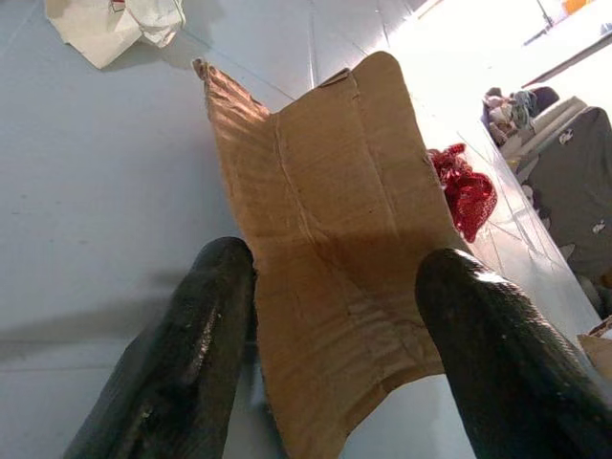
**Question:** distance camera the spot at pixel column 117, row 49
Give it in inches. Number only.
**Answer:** 4.9

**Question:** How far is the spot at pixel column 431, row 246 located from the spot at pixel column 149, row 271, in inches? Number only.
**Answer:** 3.1

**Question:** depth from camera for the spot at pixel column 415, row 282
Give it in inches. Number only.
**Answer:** 4.4

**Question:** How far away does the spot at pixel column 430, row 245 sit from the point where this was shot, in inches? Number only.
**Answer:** 4.4

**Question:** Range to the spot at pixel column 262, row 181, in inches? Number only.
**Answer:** 5.1

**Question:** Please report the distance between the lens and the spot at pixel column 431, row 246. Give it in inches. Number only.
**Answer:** 4.4

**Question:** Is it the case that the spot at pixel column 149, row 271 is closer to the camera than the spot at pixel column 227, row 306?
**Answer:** No.

